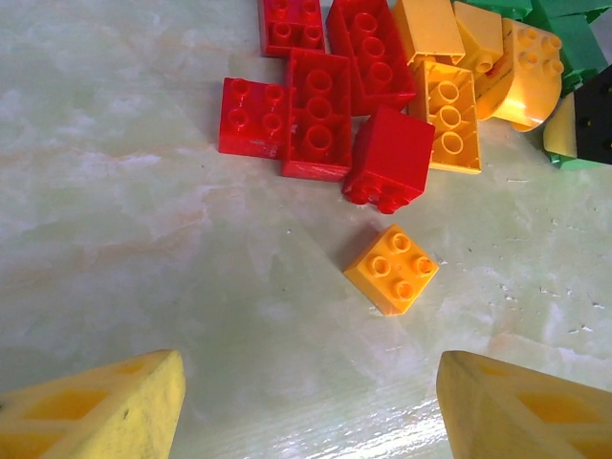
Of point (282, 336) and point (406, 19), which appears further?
point (406, 19)

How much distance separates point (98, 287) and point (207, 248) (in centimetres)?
5.0

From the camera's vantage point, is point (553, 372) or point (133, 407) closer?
point (133, 407)

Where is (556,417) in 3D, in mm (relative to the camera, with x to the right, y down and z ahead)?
(47, 36, 70)

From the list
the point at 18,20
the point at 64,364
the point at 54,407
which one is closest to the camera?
the point at 54,407

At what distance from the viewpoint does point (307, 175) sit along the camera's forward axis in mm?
189

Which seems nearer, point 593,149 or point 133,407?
point 133,407

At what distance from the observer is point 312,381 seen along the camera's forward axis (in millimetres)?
175

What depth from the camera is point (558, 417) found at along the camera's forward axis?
0.07m

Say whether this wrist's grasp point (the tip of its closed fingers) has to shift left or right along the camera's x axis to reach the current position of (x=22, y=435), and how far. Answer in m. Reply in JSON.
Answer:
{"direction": "left", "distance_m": 0.045}

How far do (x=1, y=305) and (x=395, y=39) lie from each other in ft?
0.75

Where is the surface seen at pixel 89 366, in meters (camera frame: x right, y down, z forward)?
(-0.090, 0.057, 0.154)

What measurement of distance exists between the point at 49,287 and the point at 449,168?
0.20m

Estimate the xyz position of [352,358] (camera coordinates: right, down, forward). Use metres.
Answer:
(0.023, 0.063, 0.182)

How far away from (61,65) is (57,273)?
0.338 ft

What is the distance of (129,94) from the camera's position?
18.7 centimetres

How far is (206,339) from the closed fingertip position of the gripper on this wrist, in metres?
0.09

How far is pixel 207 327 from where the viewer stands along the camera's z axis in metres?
0.17

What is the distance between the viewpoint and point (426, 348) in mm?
193

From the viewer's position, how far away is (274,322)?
0.18 m

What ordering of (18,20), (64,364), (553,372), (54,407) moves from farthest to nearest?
(553,372)
(18,20)
(64,364)
(54,407)

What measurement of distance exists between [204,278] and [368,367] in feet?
0.30

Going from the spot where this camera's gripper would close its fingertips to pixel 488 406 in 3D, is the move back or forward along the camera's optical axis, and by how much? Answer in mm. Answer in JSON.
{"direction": "back", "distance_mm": 26}

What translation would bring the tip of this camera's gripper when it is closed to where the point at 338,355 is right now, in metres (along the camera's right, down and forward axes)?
(0.015, 0.031, 0.086)

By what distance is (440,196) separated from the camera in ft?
0.71

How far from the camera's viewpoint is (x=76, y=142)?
0.17 metres
